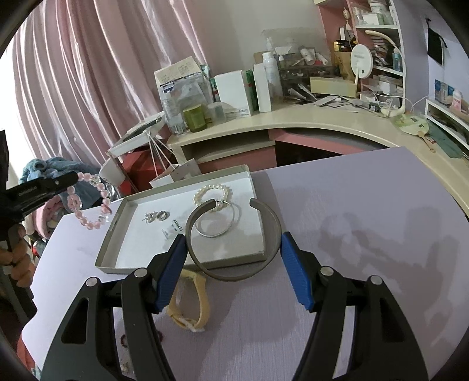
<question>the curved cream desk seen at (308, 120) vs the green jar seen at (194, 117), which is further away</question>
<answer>green jar</answer>
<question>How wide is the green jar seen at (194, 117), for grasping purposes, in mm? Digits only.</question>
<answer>78</answer>
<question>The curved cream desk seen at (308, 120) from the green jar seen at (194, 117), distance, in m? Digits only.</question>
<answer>0.405</answer>
